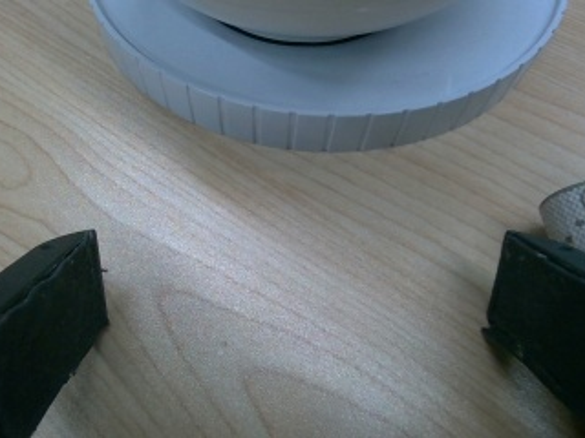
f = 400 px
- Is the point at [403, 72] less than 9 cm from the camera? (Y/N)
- N.
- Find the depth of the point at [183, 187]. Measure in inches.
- 4.3 in.
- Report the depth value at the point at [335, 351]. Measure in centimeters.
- 9.2 cm.
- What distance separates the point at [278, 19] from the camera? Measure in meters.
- 0.097 m.
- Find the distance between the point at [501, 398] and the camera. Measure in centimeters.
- 9.0 cm.
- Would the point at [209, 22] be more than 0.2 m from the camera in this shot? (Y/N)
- N.
